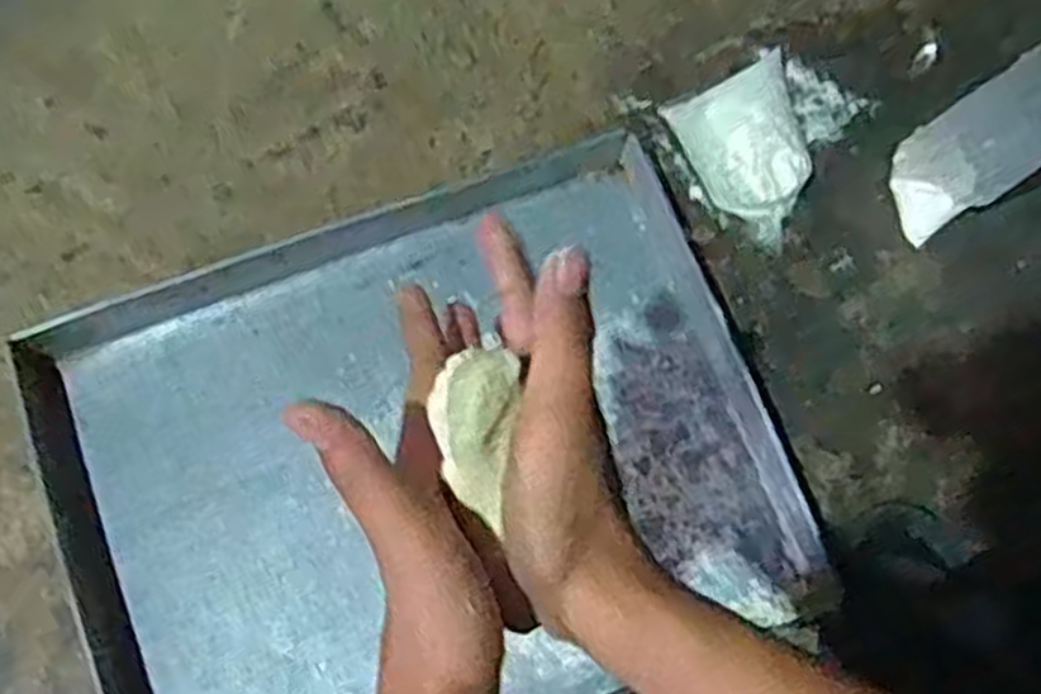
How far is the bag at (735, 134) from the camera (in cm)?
83.6
